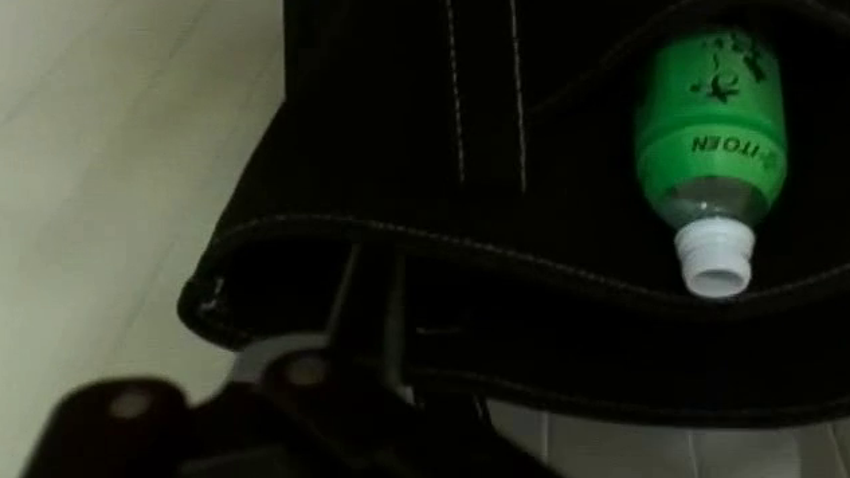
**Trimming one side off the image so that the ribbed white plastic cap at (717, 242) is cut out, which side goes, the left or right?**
right

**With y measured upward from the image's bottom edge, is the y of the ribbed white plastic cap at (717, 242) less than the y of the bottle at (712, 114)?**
yes

